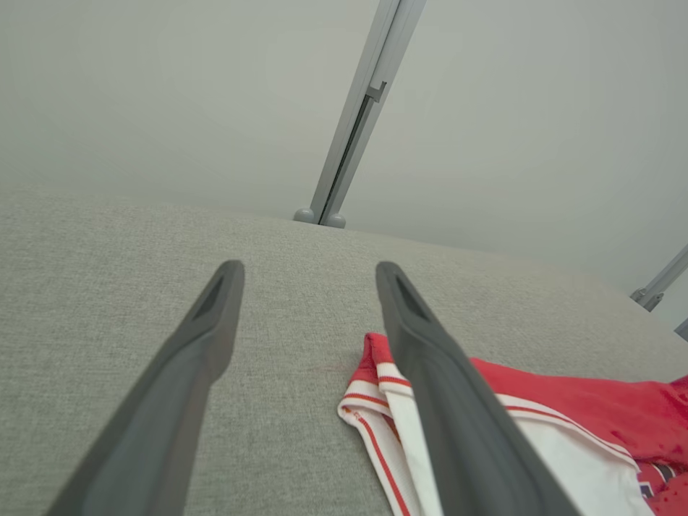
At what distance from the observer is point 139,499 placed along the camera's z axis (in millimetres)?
52

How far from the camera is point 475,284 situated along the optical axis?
402 millimetres

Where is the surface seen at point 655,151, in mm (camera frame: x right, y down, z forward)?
(729, -249, 832)

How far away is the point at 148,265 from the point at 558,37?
755 millimetres

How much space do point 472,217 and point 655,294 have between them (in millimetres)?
780

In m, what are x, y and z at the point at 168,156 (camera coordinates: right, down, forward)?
(-0.300, -0.174, 0.579)

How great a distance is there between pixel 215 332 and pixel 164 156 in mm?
603

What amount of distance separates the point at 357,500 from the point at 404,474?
0.030m

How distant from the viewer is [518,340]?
0.329 m

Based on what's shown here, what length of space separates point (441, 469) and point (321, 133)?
61.9cm

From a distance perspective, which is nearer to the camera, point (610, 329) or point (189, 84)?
point (610, 329)

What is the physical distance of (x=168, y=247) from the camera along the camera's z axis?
276 millimetres

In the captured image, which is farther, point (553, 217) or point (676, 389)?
point (553, 217)

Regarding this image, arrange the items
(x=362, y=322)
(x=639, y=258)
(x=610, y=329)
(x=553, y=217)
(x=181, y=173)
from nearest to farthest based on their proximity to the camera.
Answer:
(x=362, y=322) < (x=610, y=329) < (x=181, y=173) < (x=553, y=217) < (x=639, y=258)

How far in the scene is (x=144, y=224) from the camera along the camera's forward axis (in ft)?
0.975

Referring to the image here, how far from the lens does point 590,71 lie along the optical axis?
0.672 m

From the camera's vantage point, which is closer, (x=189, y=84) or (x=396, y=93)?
(x=189, y=84)

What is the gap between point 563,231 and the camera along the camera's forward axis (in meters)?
0.923

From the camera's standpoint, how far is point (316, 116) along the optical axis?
601 millimetres

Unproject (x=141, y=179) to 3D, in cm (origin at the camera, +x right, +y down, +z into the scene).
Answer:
(-35.4, -13.7, 58.9)

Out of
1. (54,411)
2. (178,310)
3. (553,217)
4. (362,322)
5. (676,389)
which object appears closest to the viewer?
(54,411)

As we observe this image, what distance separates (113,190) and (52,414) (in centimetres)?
54.7

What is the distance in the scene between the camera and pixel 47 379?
0.162 m
